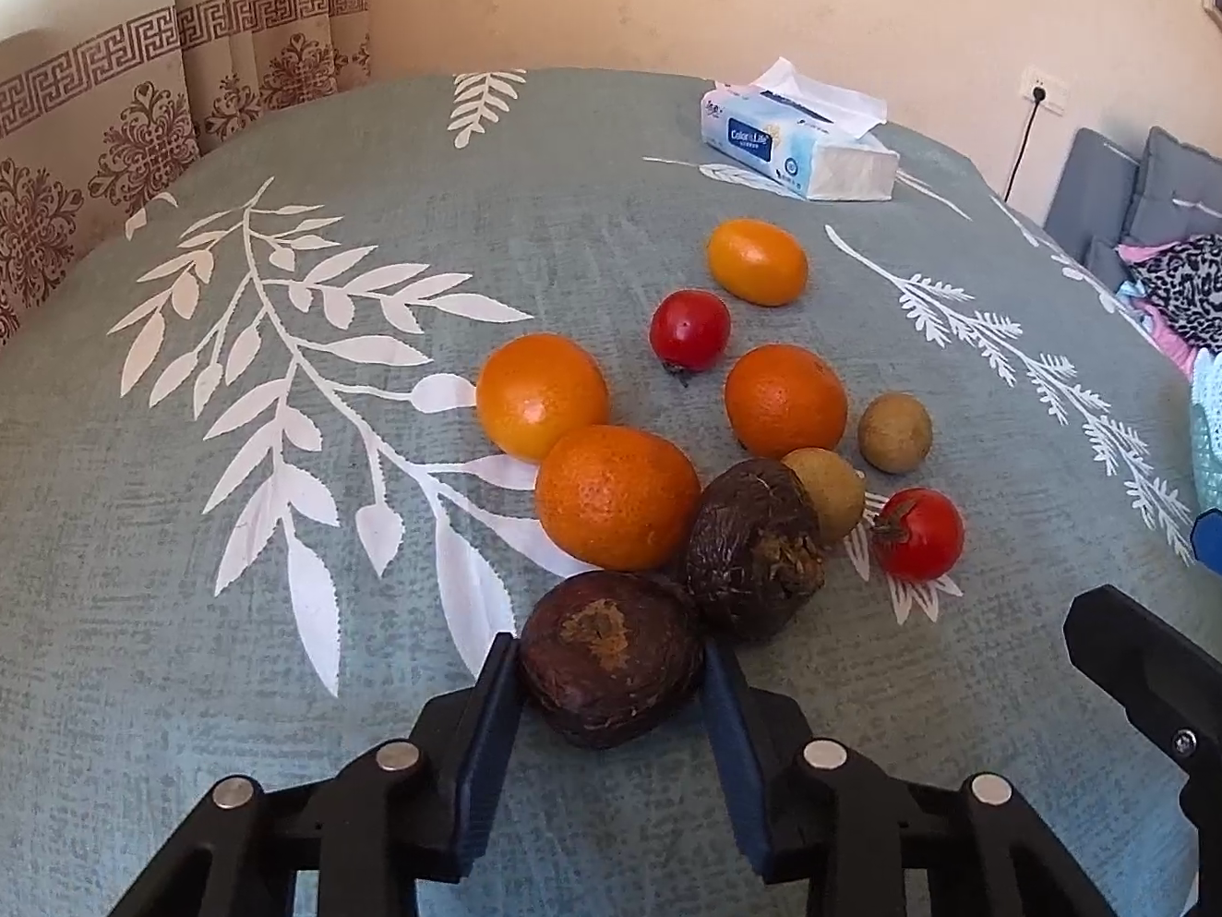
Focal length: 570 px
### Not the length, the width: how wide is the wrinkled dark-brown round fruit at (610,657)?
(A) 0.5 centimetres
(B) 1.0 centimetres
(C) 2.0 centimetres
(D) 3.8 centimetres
(D)

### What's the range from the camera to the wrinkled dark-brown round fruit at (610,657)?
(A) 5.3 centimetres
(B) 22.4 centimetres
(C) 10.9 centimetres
(C)

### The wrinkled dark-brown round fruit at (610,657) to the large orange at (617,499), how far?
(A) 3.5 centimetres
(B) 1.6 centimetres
(A)

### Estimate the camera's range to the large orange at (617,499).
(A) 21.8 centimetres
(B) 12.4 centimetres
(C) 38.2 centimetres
(B)

